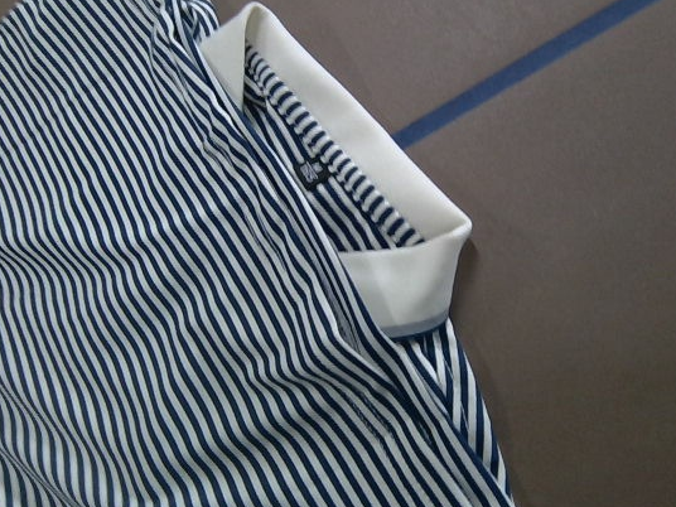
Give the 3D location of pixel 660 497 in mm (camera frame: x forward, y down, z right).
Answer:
(204, 87, 115)

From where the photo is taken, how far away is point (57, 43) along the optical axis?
34.7cm

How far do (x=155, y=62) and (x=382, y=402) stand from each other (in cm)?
21.7

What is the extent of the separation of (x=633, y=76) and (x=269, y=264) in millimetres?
177

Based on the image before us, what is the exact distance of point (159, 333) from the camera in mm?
284

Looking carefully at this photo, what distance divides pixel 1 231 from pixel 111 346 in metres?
0.101

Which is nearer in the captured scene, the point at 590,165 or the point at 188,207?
the point at 590,165

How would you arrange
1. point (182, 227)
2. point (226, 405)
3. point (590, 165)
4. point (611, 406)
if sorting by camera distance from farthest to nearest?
point (182, 227) > point (226, 405) > point (590, 165) > point (611, 406)

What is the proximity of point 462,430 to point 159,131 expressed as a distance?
0.213 m

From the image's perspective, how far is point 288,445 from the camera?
249mm

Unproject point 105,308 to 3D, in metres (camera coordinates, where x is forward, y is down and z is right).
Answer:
(0.293, 0.027, -0.116)

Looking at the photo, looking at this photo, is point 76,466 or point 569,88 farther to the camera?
point 76,466

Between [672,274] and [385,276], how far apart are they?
0.364ft

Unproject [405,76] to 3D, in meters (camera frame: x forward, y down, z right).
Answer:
(0.278, -0.085, 0.032)

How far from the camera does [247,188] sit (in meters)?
0.282

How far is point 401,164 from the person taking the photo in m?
0.257

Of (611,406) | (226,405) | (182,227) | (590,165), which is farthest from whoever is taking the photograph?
(182,227)

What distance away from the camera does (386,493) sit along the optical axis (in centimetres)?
23.1

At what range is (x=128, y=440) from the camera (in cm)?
27.0

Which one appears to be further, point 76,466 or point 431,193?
point 76,466

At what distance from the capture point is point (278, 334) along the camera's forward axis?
258mm

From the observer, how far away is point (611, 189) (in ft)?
0.768

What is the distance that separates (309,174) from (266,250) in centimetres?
4.1
